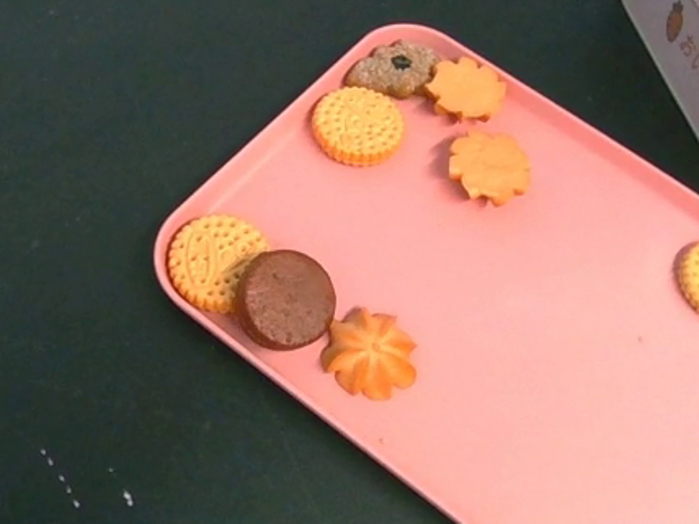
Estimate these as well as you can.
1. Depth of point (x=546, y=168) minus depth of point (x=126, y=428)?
9.2 cm
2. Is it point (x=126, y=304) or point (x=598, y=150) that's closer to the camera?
point (x=126, y=304)
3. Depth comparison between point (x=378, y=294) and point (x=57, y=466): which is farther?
point (x=378, y=294)
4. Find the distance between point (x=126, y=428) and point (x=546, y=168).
25.1 cm
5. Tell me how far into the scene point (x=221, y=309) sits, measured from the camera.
31.5 cm
